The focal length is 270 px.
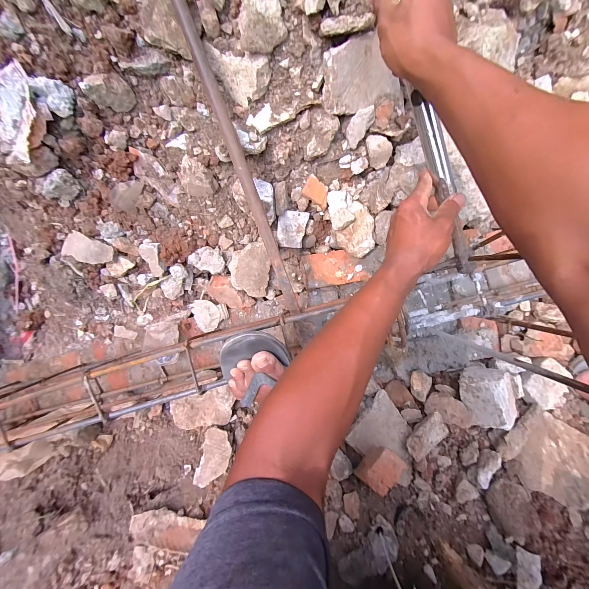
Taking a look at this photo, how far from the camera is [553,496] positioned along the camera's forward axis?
522 mm

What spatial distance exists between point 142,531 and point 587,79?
1.190 meters

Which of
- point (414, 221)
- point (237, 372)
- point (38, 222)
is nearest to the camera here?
point (414, 221)

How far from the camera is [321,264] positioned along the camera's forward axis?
602mm

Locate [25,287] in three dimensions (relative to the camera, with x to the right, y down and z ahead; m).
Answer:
(-0.652, -0.016, 0.652)

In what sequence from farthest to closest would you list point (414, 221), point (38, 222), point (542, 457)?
point (542, 457), point (38, 222), point (414, 221)

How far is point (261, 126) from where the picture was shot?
47.0 cm

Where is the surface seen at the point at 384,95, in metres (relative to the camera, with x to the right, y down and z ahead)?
(0.162, -0.358, 0.483)

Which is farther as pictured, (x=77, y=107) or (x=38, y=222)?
(x=38, y=222)

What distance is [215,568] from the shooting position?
15.5 cm

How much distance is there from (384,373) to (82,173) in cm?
70.5

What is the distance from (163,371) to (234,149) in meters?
0.481

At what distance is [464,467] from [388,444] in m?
0.167

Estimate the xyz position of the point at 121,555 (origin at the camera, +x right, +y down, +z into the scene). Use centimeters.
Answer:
(-30.5, 45.9, 47.4)

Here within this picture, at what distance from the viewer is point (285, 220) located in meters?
0.554

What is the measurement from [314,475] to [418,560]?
505mm

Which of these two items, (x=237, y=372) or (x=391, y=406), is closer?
(x=237, y=372)

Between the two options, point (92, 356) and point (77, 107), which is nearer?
point (77, 107)

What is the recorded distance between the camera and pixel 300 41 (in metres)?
0.430

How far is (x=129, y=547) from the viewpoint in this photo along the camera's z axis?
0.476 m

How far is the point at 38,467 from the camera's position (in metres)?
0.560

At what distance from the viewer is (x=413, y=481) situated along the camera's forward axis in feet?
1.784

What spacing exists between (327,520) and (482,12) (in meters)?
0.896
